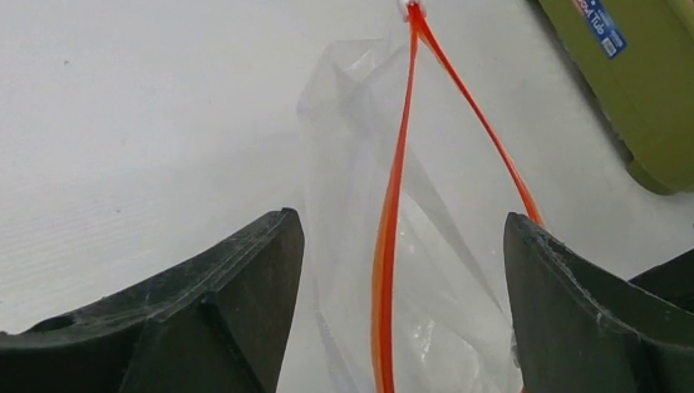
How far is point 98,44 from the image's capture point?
438mm

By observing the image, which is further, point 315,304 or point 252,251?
point 315,304

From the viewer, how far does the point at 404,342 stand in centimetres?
41.6

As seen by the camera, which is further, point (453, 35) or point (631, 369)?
point (453, 35)

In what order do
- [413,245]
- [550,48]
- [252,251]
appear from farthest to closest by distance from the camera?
[550,48] → [413,245] → [252,251]

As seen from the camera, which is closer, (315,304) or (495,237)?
(315,304)

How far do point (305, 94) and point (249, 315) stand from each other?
38.0cm

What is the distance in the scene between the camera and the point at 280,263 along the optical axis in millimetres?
140

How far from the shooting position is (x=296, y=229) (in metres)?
0.15

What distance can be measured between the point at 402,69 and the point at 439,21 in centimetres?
8.9

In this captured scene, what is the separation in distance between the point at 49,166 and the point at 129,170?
0.05 m

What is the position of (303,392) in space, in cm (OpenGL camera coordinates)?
(-2.8, -13.1, -38.2)

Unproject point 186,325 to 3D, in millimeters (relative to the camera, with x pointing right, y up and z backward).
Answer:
(-24, -19, -87)

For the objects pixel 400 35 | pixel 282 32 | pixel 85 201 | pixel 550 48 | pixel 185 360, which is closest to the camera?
pixel 185 360

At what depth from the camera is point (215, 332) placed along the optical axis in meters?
0.10

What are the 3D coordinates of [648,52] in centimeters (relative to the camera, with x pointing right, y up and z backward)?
(29.1, 13.9, -48.4)

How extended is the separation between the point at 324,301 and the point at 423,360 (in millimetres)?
87

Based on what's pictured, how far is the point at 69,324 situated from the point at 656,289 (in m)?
0.17

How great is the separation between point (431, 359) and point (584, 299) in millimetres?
350

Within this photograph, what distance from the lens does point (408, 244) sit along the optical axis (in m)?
0.45

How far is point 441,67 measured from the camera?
0.54 meters

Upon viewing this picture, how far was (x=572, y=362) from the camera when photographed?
0.261 ft

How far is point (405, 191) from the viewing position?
1.533 ft
